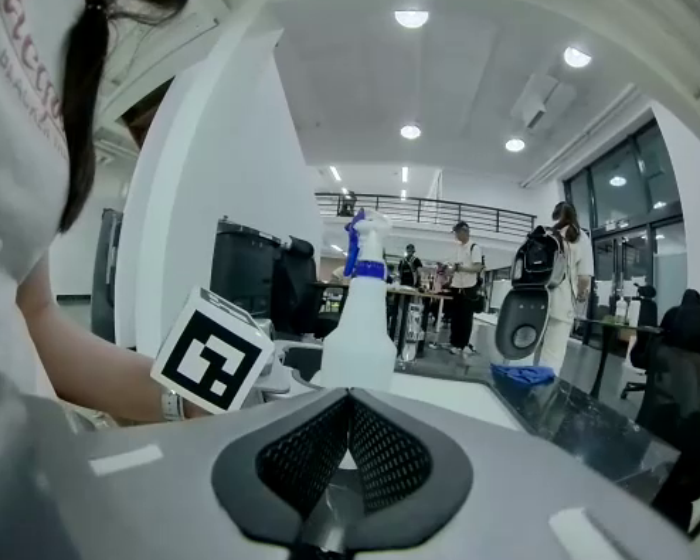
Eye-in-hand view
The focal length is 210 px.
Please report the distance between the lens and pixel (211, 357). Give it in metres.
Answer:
~0.114 metres
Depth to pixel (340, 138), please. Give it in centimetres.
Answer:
~500.6 centimetres
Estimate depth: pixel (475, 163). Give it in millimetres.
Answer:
~4773 millimetres
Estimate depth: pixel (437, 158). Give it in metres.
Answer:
~4.971 metres
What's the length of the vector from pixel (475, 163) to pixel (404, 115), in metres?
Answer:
~2.236 metres
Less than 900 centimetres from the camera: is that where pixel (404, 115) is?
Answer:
Yes
